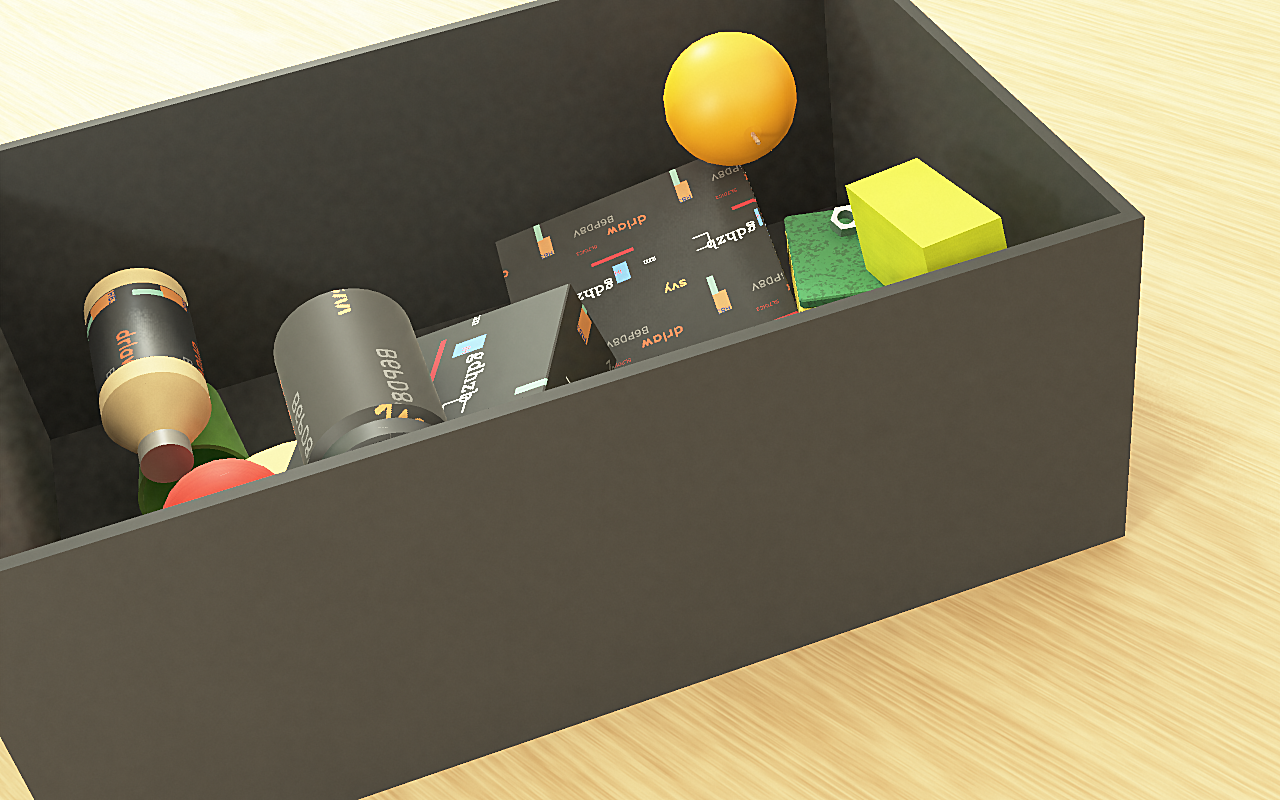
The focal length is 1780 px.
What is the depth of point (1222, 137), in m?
1.324
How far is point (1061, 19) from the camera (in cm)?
149.1
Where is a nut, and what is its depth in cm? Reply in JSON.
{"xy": [841, 227], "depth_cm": 105.5}
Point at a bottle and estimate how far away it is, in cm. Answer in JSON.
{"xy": [147, 369], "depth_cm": 103.0}
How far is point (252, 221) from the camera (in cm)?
116.8
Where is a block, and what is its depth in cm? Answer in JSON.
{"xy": [919, 222], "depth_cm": 93.5}
